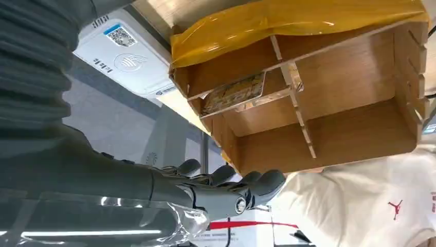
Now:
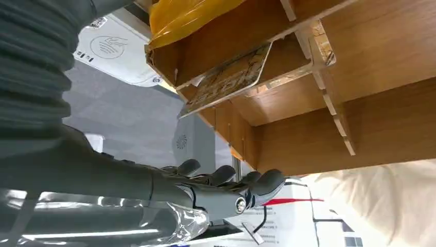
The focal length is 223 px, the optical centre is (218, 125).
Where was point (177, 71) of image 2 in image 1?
[189, 86]
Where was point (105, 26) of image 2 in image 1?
[133, 46]
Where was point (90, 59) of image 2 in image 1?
[109, 70]
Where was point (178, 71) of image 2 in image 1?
[190, 86]
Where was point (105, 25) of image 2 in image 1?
[134, 46]
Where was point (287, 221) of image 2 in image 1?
out of view
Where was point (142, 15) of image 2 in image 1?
[160, 41]
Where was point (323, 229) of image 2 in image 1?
out of view
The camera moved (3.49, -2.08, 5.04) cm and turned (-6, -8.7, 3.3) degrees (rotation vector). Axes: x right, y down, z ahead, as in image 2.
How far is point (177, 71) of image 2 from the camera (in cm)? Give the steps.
Match in image 1: (189, 86)
Lens distortion: small
Corrected for the turn = (189, 86) rotated by (6, 8.7, -3.3) degrees = (220, 63)
Disparity in x = 220 - 177 = 43 px
Pixels from centre = 220 - 218 = 2 px
Depth = (focal length × move right - pixels from centre × move ahead) / disparity = (223 × 3.49 - 2 × 5.04) / 43 = (778.27 - 10.08) / 43 = 768.19 / 43 = 17.9 cm
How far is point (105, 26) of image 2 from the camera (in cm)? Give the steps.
Match in image 1: (133, 46)
Lens distortion: small
Corrected for the turn = (133, 46) rotated by (6, 8.7, -3.3) degrees = (162, 27)
Disparity in x = 162 - 105 = 57 px
Pixels from centre = 162 - 218 = -56 px
Depth = (focal length × move right - pixels from centre × move ahead) / disparity = (223 × 3.49 - (-56) × 5.04) / 57 = (778.27 - (-282.24)) / 57 = 1060.51 / 57 = 18.6 cm
